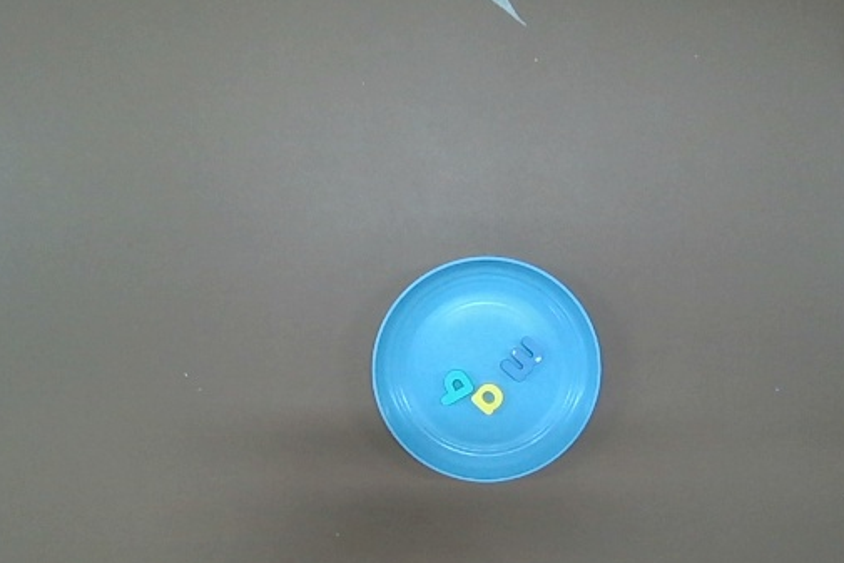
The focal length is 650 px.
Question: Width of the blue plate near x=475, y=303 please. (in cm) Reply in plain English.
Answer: For the blue plate near x=475, y=303, the width is 19.7 cm.

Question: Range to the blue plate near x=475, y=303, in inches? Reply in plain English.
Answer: In this image, the depth of the blue plate near x=475, y=303 is roughly 22.5 in.

